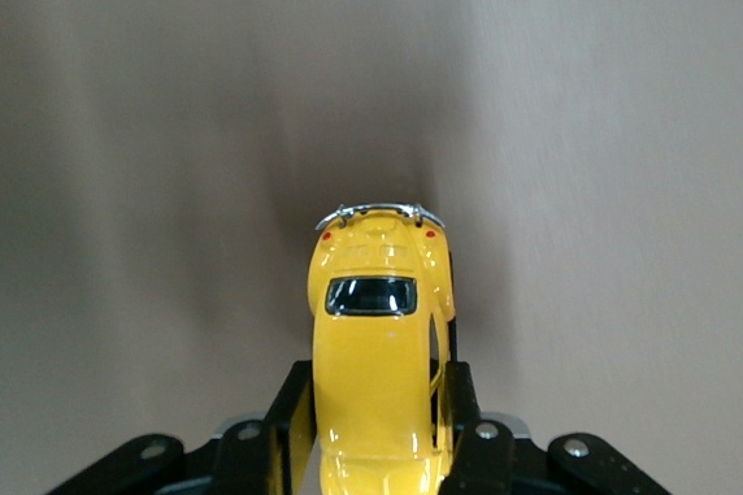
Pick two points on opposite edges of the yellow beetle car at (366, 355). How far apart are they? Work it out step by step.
Real span ≈ 4.4 cm
Edge pixels: (313, 359), (451, 351)
Apparent span = √((451 - 313)² + (359 - 351)²) = 138 px
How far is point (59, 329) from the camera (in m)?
0.191
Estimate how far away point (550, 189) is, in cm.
17.7
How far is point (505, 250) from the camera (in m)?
0.181
